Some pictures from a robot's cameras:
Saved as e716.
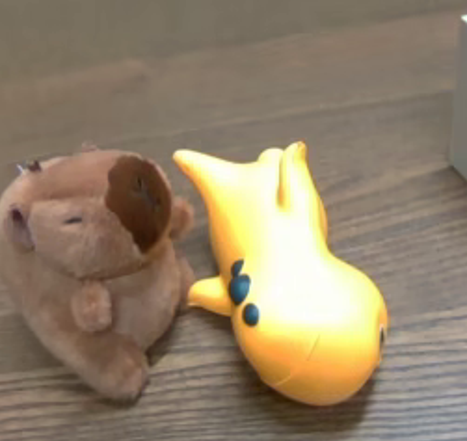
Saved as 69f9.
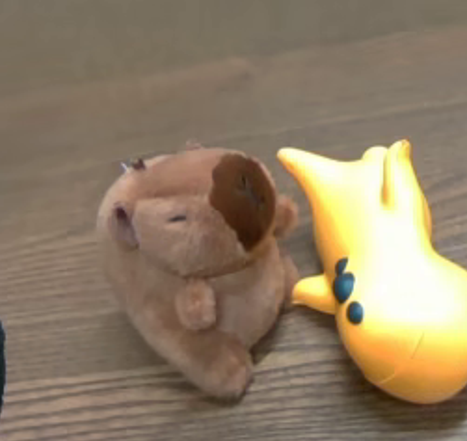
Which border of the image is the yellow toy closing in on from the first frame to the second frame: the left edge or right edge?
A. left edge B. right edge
B.
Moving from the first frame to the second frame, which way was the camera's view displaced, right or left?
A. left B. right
A.
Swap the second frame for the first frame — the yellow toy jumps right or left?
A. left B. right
A.
